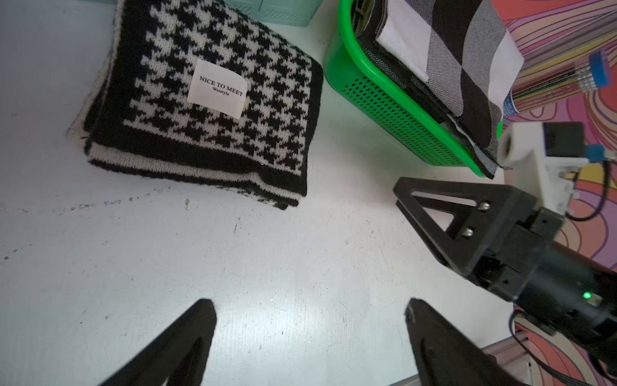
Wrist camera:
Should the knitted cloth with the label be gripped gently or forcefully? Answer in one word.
Gently
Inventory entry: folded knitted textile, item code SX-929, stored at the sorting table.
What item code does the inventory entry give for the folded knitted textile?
The item code is SX-929.
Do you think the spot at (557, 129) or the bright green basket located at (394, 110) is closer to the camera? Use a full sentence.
Of the two, the spot at (557, 129) and the bright green basket located at (394, 110), the one nearest the camera is the spot at (557, 129).
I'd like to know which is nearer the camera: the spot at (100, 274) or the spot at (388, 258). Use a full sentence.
Of the spot at (100, 274) and the spot at (388, 258), the lower depth value goes to the spot at (100, 274).
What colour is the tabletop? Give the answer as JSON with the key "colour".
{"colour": "white"}
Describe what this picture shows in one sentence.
A folded black and white patterned knit lies on a white table near a plastic basket holding more folded fabric, with a robot arm and gripper at the right and dark gripper fingers at the bottom.
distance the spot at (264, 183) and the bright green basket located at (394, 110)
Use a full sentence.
Measured in 3D, the distance from the spot at (264, 183) to the bright green basket located at (394, 110) is 8.7 inches.
